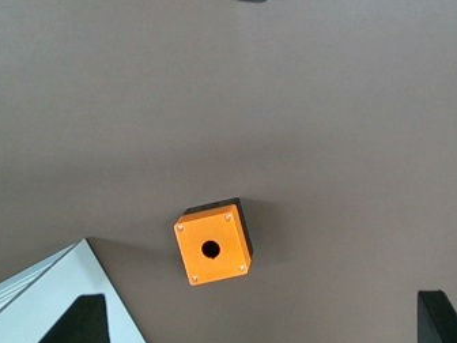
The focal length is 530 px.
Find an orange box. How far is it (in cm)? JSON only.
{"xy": [211, 233], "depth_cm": 61.5}
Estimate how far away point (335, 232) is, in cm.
67.5
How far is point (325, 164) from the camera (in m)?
0.67
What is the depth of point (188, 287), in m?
0.69
